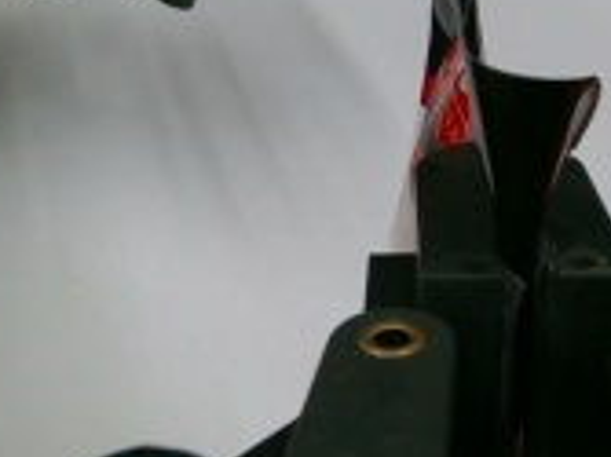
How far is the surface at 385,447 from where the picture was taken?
2.3 in
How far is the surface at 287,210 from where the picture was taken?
16.3 in
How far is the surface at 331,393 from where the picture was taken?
2.6 in
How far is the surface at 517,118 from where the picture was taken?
3.3 in
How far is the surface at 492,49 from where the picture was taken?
19.7 in
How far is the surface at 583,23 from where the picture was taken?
20.2 in
